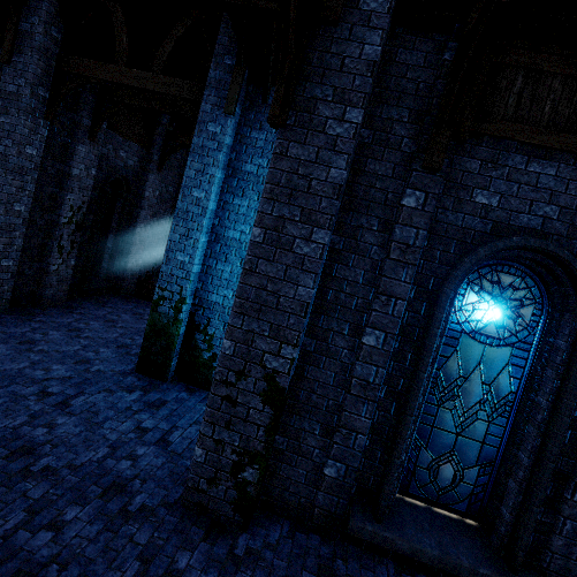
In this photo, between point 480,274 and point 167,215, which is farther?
point 167,215

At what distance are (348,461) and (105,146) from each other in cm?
1212

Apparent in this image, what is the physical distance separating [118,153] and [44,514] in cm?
1152

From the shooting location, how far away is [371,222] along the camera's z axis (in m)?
5.00

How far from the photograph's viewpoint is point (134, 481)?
5.49 metres

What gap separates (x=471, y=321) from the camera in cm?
526

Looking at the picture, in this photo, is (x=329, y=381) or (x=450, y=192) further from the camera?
(x=329, y=381)

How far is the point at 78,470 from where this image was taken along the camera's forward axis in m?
5.42

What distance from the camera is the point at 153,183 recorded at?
1496 centimetres

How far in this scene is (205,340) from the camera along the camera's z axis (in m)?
8.77

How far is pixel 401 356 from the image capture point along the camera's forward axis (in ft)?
16.7

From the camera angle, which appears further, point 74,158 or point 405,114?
point 74,158

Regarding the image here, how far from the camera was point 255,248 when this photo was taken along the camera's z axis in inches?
189

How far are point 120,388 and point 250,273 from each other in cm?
496

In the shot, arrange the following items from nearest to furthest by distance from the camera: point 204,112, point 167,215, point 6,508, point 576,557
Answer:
1. point 6,508
2. point 576,557
3. point 204,112
4. point 167,215

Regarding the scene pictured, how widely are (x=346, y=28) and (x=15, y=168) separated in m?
8.87

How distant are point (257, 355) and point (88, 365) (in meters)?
5.56

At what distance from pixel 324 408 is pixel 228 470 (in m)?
1.52

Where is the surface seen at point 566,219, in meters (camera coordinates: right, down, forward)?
(3.53, -0.89, 4.59)

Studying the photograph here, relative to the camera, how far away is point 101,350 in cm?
951

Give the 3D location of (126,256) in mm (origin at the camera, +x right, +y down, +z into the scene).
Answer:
(-6542, -1347, 14902)

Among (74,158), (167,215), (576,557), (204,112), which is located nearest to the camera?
(576,557)

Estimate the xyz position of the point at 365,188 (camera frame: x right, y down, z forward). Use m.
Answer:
(1.06, -1.39, 4.98)
